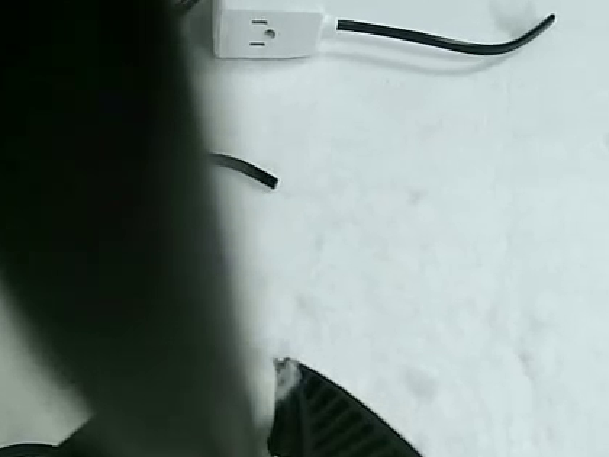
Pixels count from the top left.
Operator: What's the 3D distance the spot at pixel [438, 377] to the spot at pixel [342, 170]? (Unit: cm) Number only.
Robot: 9.7
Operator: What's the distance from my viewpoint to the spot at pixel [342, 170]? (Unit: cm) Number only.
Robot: 28.7
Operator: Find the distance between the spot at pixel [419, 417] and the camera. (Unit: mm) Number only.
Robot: 239
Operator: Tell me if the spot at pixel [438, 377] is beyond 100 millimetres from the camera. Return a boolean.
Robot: True
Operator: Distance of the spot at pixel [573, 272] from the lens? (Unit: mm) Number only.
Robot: 280
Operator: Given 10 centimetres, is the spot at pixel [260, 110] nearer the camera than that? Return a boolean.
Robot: False
